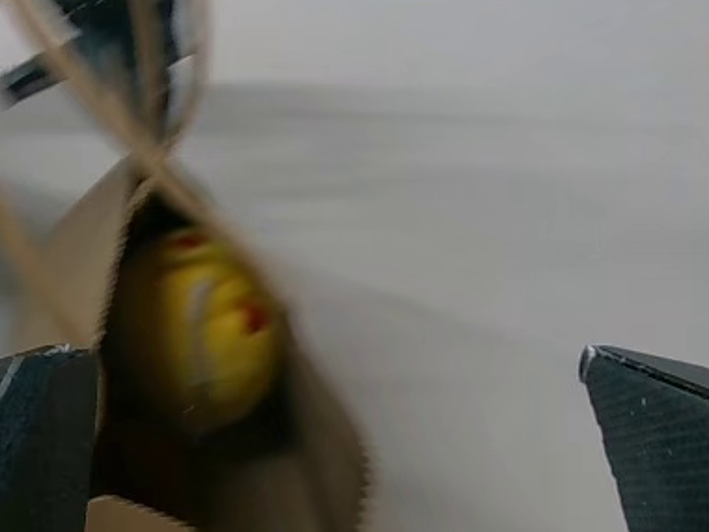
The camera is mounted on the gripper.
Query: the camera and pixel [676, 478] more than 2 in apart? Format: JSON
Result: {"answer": true}
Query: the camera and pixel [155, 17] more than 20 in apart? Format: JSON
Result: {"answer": false}
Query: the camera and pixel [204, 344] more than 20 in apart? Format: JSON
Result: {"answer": false}
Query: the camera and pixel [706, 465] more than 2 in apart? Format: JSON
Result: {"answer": true}
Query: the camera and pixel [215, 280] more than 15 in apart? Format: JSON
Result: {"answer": false}
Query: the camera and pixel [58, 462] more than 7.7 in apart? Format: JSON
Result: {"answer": false}
